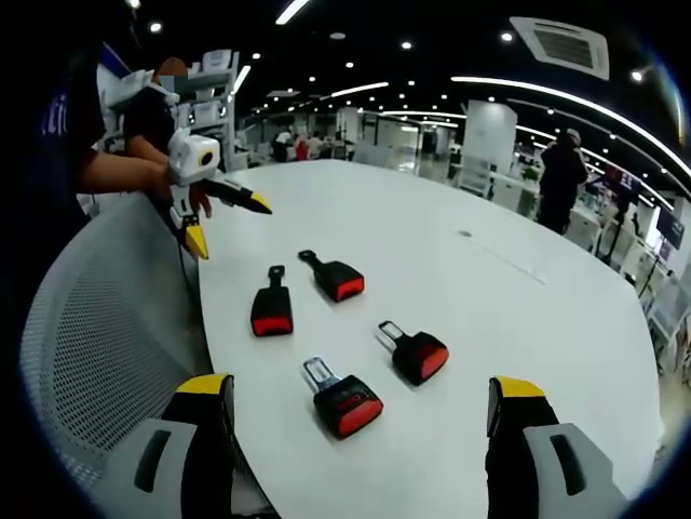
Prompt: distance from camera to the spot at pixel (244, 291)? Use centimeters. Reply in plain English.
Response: Roughly 33.3 centimeters.

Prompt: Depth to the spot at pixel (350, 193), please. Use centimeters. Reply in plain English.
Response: 84.7 centimeters, roughly.

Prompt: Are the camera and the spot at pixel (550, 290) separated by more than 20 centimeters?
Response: Yes.

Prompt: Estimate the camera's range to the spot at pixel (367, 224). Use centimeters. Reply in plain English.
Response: It's roughly 57.6 centimeters from the lens.

